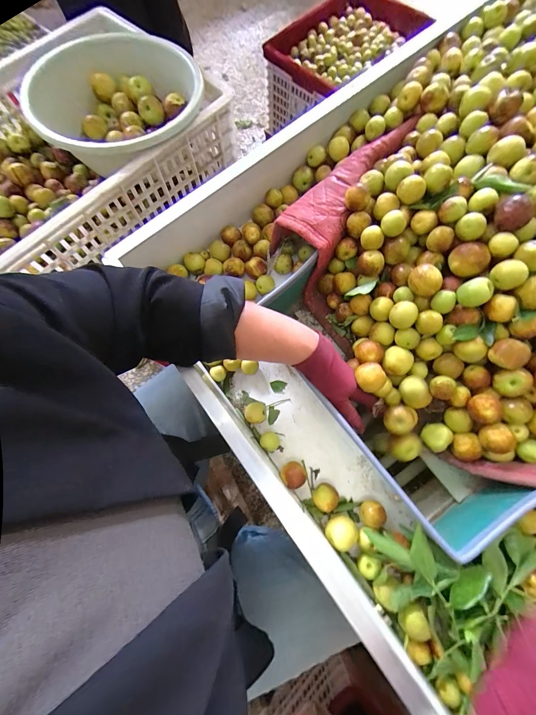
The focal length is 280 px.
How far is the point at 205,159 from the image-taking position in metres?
0.571

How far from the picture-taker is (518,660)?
0.700 feet

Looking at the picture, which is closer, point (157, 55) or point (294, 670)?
point (294, 670)

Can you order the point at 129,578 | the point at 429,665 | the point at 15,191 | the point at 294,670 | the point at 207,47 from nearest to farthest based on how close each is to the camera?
the point at 129,578 → the point at 429,665 → the point at 294,670 → the point at 15,191 → the point at 207,47

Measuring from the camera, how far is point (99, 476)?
0.201 metres

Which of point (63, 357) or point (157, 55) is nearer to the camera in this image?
point (63, 357)

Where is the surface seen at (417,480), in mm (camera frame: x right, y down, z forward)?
(270, 222, 510)

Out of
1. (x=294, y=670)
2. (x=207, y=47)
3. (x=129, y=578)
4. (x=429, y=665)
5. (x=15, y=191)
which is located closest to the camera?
(x=129, y=578)

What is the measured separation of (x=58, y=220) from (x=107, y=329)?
0.754 feet

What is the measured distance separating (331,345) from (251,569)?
0.383 metres

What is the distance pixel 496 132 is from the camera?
1.220 feet

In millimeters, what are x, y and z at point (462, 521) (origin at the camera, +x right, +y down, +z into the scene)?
(248, 208, 360)

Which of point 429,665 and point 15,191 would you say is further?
point 15,191

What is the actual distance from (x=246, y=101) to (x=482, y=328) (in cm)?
196.8

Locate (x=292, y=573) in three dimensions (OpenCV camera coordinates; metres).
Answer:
(0.039, 0.347, 0.455)

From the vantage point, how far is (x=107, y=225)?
0.491 meters

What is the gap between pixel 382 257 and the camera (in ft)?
1.321

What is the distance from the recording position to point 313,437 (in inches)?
17.23

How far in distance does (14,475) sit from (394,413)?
0.382m

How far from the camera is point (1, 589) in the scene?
141mm

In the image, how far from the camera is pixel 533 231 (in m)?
0.342

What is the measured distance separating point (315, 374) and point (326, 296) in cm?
17.3

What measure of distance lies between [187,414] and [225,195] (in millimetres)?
381
